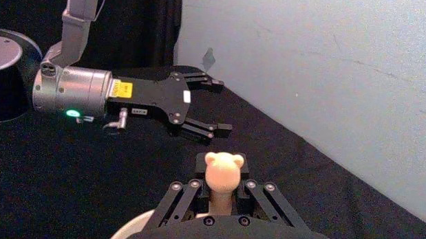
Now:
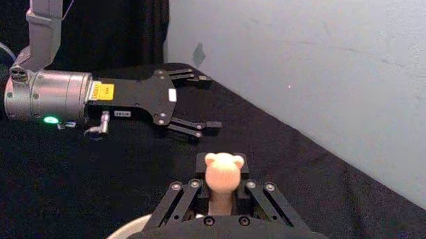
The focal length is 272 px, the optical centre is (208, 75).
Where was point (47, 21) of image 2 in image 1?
[80, 22]
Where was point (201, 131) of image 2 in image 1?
[213, 132]
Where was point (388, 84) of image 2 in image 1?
[393, 97]
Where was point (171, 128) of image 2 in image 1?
[184, 128]
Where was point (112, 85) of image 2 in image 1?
[131, 84]
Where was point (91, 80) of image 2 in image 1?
[111, 78]
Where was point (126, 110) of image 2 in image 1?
[143, 109]
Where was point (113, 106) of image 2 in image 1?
[131, 103]
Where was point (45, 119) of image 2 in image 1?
[68, 112]
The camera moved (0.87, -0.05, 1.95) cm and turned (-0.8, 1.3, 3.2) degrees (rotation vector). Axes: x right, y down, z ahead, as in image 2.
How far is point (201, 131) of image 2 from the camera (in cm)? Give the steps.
In image 1: (213, 132)
Lens distortion: small
Corrected for the turn = (213, 132) rotated by (0.8, -1.3, -3.2) degrees = (210, 128)
Parallax in x = 210 - 201 = 9 px, too small to triangulate
Depth ~ 30.1 cm
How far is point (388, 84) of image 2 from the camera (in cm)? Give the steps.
In image 1: (393, 97)
Lens distortion: small
Corrected for the turn = (393, 97) rotated by (0.8, -1.3, -3.2) degrees = (385, 83)
Parallax in x = 385 - 388 = -3 px, too small to triangulate
Depth ~ 38.1 cm
